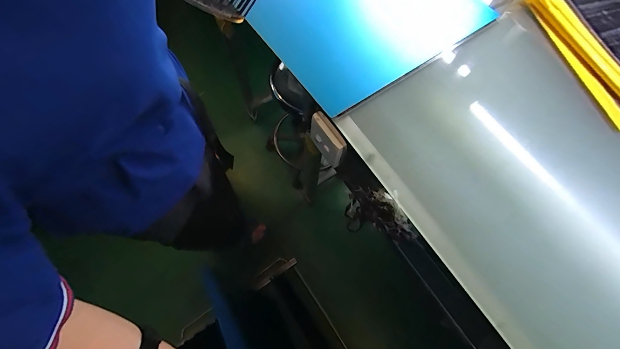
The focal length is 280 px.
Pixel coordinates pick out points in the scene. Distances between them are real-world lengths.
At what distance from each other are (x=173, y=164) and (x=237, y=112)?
0.983m

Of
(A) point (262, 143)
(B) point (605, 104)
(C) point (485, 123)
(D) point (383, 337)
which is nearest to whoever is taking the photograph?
(B) point (605, 104)

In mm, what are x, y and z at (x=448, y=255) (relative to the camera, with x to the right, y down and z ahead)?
(196, 115, 396)

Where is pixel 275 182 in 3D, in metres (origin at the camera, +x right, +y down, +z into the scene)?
(-0.171, 0.038, 1.376)

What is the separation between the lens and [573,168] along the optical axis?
62.1 cm

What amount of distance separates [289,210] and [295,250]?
191mm

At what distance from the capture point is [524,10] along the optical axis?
0.607 metres

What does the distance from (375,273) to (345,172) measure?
2.638 ft

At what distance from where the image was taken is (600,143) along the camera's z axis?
0.530m

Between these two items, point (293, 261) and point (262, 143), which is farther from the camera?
point (262, 143)

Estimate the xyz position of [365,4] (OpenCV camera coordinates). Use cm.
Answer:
(17.1, -52.0, 85.5)

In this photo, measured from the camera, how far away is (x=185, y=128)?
0.404m

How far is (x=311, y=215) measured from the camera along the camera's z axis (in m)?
1.338

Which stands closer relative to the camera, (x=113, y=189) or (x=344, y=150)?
(x=113, y=189)

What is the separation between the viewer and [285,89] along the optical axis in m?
0.825

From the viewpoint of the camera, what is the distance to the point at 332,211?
130.4cm

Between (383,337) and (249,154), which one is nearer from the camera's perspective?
(383,337)

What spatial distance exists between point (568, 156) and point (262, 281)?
0.838 meters

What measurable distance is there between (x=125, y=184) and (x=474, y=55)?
93.4cm

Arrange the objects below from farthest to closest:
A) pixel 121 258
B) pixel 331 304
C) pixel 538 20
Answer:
pixel 331 304 → pixel 121 258 → pixel 538 20

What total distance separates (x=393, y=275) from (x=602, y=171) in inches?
31.19

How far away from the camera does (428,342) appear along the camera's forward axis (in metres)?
1.024

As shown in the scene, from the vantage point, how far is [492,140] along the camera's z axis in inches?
30.92
